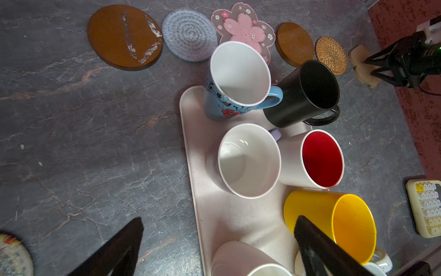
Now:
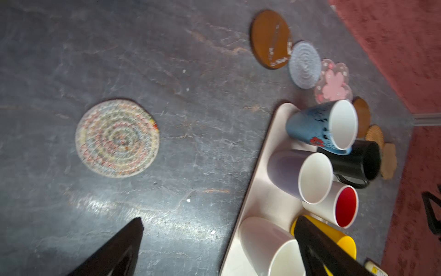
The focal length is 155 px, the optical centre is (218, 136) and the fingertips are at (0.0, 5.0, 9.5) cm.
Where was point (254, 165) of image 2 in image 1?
[189, 183]
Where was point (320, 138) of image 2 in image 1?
[225, 108]
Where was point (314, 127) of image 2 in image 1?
[214, 99]
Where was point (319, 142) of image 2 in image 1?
[231, 112]
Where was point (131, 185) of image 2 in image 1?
out of view
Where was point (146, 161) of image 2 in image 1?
out of view
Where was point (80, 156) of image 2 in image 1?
out of view
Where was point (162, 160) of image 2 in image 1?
[49, 271]
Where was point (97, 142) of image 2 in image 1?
out of view
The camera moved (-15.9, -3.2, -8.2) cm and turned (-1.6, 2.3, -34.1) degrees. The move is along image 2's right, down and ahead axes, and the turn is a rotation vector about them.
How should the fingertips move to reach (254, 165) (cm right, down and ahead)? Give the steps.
In image 1: (189, 183)
Lens distortion: small
With the camera's turn undone = (189, 183) rotated by (1.6, -2.3, 34.1) degrees = (163, 153)
Parallax in x = 163 − 254 = -91 px
Pixels from centre = 163 − 218 = -55 px
Depth = (focal length × move right − pixels from centre × move ahead) / parallax = (155 × (-15.9) − (-55) × (-8.2)) / (-91) = (-2464.5 − 451) / (-91) = -2915.5 / (-91) = 32.0 cm
Right of the camera ≈ 7.4 cm
Down from the camera ≈ 5.4 cm
Offset = (right, down, depth) − fingertips = (7.4, 5.4, 32.0) − (0.0, 5.0, 9.5) = (7.4, 0.4, 22.5) cm
Would the fingertips close on that exact spot? no
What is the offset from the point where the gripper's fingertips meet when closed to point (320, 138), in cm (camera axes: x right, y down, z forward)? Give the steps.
In image 1: (225, 108)
Lens distortion: small
With the camera's turn undone = (225, 108) rotated by (1.6, -2.3, 34.1) degrees = (235, 111)
Parallax in x = 235 − 320 = -85 px
Pixels from centre = 235 − 218 = 17 px
Depth = (focal length × move right − pixels from centre × move ahead) / parallax = (155 × (-15.9) − 17 × (-8.2)) / (-85) = (-2464.5 − (-139.4)) / (-85) = -2325.1 / (-85) = 27.4 cm
Right of the camera ≈ 18.0 cm
Down from the camera ≈ 0.2 cm
Offset = (right, down, depth) − fingertips = (18.0, 0.2, 27.4) − (0.0, 5.0, 9.5) = (18.0, -4.8, 17.9) cm
Would the fingertips close on that exact spot? no
